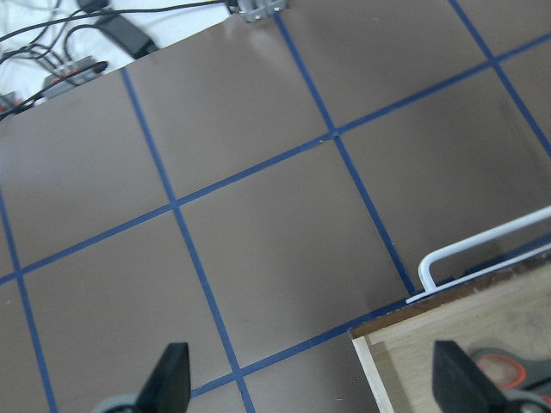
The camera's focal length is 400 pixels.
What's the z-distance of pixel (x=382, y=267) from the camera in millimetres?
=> 510 mm
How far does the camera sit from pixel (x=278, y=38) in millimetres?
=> 597 mm
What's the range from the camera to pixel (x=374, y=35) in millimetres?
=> 581 mm
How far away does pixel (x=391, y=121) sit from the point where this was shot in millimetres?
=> 551 mm
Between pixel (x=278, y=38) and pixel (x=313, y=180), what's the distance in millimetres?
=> 228 mm
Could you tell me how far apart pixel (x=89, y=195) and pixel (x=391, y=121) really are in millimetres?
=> 442 mm
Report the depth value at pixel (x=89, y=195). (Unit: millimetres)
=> 575 mm
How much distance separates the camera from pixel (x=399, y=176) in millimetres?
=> 533 mm
